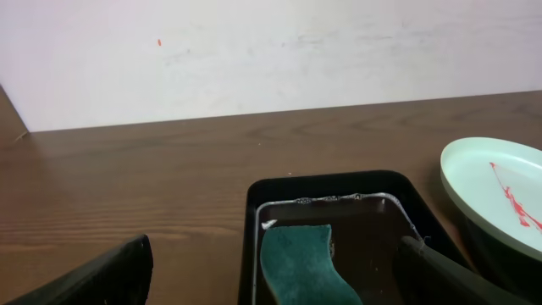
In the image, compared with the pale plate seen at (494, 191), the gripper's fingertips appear lower.
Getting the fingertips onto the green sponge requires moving 1 inch to the right, 5 inches down and 4 inches forward.
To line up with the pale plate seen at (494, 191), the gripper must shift right.
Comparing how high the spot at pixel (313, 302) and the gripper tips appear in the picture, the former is lower.
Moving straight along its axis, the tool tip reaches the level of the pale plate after 7 inches.
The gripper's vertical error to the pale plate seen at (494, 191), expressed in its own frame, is 4 inches down.
